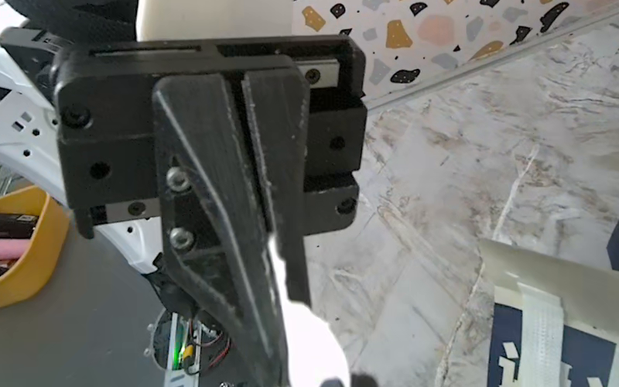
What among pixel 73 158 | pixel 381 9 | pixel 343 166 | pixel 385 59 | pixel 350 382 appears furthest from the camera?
pixel 385 59

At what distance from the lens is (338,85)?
17.7cm

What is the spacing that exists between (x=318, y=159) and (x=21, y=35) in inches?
9.40

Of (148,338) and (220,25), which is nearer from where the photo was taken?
(220,25)

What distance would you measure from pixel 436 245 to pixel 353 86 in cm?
45.2

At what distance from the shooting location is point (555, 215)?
0.562 meters

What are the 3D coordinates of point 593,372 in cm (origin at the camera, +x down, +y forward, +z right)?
(10.3, 33.3, 18.0)

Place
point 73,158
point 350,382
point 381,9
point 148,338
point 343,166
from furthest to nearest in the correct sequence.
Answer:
point 381,9 > point 148,338 > point 343,166 > point 73,158 > point 350,382

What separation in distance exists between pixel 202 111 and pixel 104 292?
0.675 metres

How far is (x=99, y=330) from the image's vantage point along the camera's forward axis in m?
0.721

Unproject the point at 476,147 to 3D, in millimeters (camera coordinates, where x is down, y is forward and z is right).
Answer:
(-58, 656, 217)

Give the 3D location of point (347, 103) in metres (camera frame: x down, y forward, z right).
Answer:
(-0.029, 0.174, 0.013)

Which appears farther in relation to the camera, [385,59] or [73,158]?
[385,59]

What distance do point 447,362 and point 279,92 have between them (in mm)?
442

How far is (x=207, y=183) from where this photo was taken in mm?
134

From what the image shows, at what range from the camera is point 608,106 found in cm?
61.2

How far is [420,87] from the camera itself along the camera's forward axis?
78.5cm

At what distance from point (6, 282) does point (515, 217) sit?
2.191 ft

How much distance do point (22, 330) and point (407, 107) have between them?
23.73 inches

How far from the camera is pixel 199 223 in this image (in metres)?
0.162

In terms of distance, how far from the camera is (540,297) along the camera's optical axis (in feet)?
1.034

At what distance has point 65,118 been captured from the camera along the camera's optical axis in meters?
0.152

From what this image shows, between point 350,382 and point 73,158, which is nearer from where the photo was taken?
point 350,382
